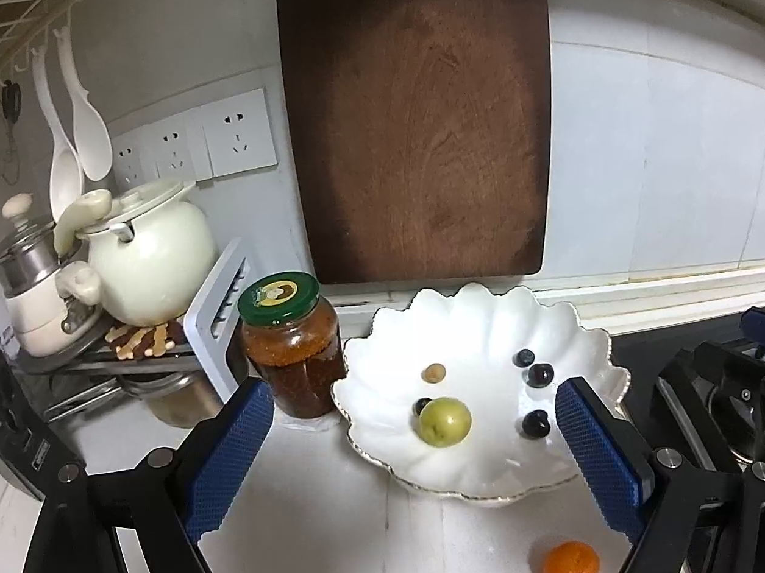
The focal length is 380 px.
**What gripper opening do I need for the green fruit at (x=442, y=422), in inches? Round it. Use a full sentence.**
The breadth of the green fruit at (x=442, y=422) is about 2 in.

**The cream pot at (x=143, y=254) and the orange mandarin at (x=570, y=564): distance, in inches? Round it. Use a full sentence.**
In the real scene, the cream pot and the orange mandarin are separated by 18 in, point to point.

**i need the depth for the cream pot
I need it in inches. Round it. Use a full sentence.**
The camera sees the cream pot at a depth of 11 in.

